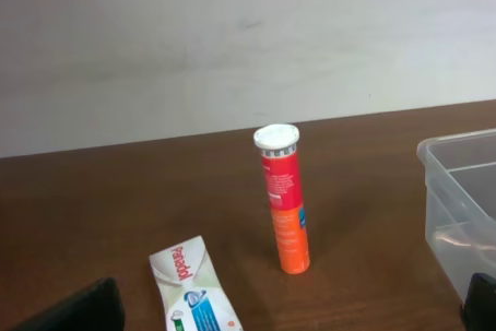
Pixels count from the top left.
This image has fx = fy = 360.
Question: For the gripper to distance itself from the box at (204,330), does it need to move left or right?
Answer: right

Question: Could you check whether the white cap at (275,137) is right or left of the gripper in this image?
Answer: left

